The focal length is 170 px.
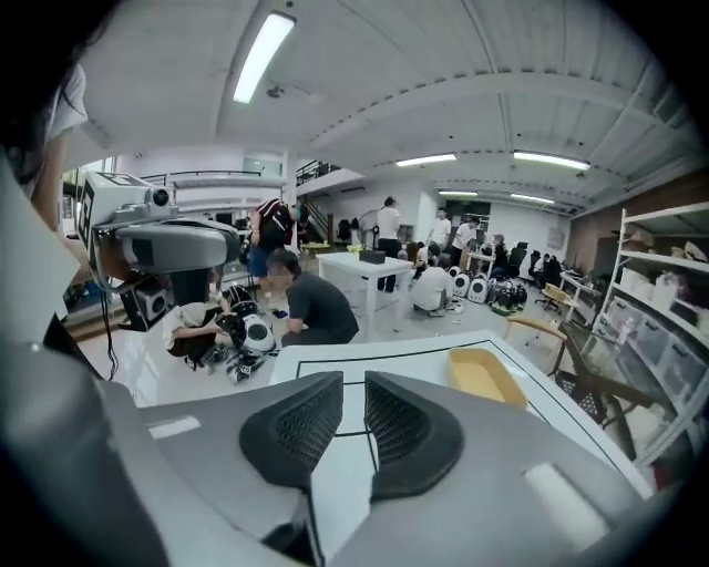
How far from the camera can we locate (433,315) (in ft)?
7.100

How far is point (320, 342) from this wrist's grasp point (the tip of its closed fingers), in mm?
1040

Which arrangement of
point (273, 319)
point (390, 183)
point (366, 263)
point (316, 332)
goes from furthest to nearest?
1. point (390, 183)
2. point (273, 319)
3. point (366, 263)
4. point (316, 332)

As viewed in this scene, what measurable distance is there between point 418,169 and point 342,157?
2.128 meters

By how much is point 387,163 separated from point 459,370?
16.253 ft

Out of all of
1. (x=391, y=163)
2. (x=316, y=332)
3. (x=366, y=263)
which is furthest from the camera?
(x=391, y=163)

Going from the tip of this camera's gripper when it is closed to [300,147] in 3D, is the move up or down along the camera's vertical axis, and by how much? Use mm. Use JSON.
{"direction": "up", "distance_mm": 2969}

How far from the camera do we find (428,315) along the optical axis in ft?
7.360

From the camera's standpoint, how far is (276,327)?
1.753 m

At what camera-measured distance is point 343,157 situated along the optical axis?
3.634 metres

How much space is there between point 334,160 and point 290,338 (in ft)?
14.185

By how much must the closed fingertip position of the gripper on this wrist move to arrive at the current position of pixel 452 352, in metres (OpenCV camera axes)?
(0.219, 0.093, 0.213)

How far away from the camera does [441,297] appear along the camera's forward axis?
1988 mm

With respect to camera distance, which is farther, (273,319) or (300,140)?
(300,140)

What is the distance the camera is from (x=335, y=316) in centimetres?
110.3

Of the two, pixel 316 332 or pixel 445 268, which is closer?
pixel 316 332

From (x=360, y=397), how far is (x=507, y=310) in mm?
3183

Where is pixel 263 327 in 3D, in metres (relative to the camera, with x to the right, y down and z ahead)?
(-0.853, 0.389, 1.424)

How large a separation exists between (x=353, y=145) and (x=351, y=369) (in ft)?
13.565

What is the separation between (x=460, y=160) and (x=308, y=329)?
181.91 inches

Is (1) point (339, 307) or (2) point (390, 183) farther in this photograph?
(2) point (390, 183)

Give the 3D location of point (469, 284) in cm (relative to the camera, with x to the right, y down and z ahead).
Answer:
(215.0, -2.8, 278.8)

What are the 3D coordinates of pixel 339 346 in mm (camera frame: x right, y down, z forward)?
(-36, 145, 385)

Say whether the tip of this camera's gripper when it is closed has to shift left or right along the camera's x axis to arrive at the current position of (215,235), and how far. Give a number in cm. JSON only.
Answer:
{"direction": "left", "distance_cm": 9.2}

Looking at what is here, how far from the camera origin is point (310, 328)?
1092 millimetres

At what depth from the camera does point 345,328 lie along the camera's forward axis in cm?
115.4

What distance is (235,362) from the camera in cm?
113.8
